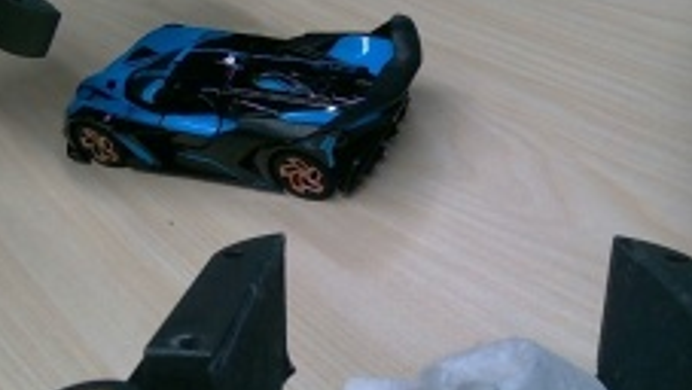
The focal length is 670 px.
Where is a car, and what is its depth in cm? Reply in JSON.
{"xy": [257, 111], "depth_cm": 22.9}
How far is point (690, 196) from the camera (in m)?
0.208
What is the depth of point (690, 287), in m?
0.082
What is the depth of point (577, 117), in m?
0.241
